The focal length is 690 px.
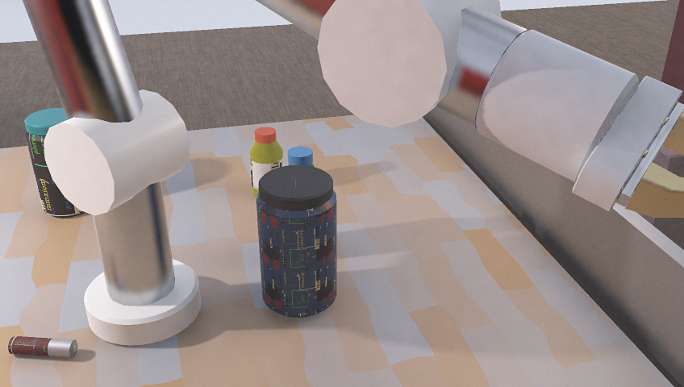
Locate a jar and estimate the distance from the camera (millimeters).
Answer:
[297,239], 712 millimeters

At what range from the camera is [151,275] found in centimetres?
71.8

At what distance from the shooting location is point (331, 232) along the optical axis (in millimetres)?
733

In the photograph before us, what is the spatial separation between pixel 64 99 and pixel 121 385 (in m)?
0.279

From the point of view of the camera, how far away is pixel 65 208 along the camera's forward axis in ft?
3.094

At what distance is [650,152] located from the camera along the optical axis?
0.411m

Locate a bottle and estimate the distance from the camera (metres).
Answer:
(264, 155), 0.970 metres

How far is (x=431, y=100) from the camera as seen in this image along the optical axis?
1.426 feet

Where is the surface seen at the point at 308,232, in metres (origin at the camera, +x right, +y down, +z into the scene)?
(-0.034, 0.040, 0.711)

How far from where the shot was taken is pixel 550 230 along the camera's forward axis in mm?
899

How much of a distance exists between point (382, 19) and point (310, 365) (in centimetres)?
39.5

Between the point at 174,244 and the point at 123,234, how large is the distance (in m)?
0.213

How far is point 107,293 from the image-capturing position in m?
0.748

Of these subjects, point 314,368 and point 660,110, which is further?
point 314,368

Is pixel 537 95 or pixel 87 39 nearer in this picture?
pixel 537 95

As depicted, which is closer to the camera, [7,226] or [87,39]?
[87,39]

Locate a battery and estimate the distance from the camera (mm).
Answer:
[43, 347], 701 mm

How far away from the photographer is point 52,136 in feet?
2.109

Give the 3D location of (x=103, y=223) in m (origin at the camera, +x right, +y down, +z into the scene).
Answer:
(-0.235, 0.030, 0.685)

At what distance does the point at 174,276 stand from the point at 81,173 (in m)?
0.176
